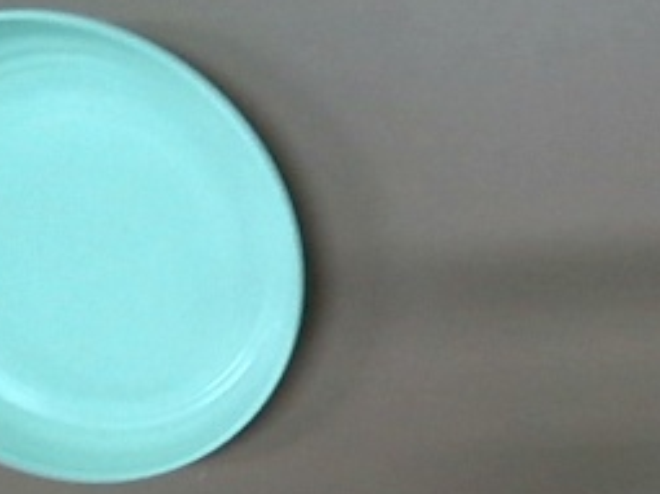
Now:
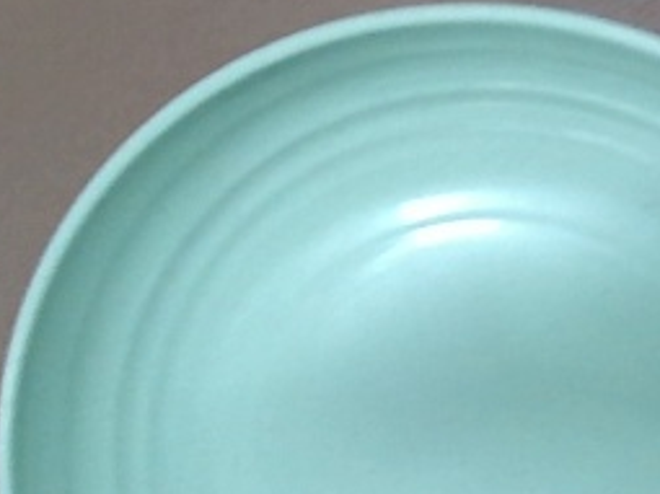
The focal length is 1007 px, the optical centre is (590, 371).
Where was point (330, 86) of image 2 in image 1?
[45, 35]
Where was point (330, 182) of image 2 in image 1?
[38, 76]
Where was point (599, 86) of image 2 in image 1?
[172, 81]
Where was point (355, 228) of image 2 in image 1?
[47, 101]
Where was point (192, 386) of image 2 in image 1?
out of view
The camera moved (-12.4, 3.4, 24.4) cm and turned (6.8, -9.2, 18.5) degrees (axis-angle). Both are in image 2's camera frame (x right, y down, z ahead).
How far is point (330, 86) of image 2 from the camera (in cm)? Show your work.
Same point in image 1: (45, 35)
Lens distortion: small
Corrected for the turn = (45, 35) rotated by (-6.8, 9.2, -18.5) degrees = (195, 327)
Shift in y = 327 - 86 = 241 px
Pixels from centre = 327 - 371 = -44 px
Depth = (focal length × move down - pixels from centre × move ahead) / shift = (1007 × 3.4 - (-44) × 24.4) / 241 = (3423.8 - (-1073.6)) / 241 = 4497.4 / 241 = 18.7 cm
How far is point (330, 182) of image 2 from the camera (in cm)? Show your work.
Same point in image 1: (38, 76)
Lens distortion: small
Corrected for the turn = (38, 76) rotated by (-6.8, 9.2, -18.5) degrees = (198, 364)
Shift in y = 364 - 182 = 182 px
Pixels from centre = 364 - 371 = -7 px
Depth = (focal length × move down - pixels from centre × move ahead) / shift = (1007 × 3.4 - (-7) × 24.4) / 182 = (3423.8 - (-170.8)) / 182 = 3594.6 / 182 = 19.8 cm
